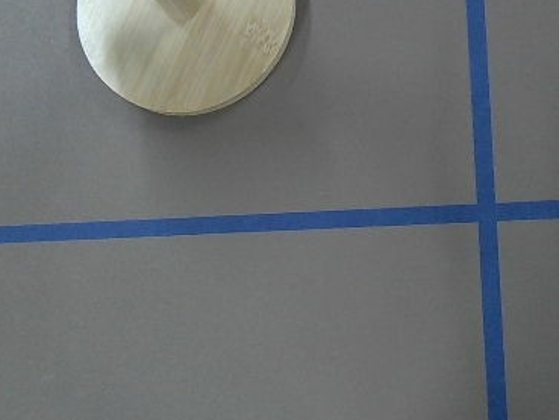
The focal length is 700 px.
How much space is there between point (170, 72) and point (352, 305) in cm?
16.4

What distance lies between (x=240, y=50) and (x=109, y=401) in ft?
0.68

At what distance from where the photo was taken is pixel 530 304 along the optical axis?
1.192 feet

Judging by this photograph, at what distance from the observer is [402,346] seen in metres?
0.37

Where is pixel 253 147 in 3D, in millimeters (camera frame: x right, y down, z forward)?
(-14, -35, 399)

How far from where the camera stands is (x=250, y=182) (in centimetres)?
39.7

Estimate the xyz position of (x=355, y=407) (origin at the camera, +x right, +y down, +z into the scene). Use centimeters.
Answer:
(4.1, 10.5, 37.3)

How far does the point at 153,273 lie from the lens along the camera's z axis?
0.40 m

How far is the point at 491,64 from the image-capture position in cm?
38.2

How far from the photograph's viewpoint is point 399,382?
37.1 centimetres

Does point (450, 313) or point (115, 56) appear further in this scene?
point (115, 56)

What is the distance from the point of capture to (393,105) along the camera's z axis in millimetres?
388

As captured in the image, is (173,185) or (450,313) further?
(173,185)

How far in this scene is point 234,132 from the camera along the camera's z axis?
0.40m

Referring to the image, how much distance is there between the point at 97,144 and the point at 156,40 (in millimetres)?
69

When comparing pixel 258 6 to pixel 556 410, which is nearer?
pixel 556 410

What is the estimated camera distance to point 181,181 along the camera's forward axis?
40.5cm

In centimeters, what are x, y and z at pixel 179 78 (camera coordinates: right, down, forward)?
(-5.5, -7.3, 39.9)

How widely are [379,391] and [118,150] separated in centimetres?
20.0

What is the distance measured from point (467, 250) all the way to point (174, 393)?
17.8 centimetres

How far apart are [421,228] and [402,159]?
0.128ft
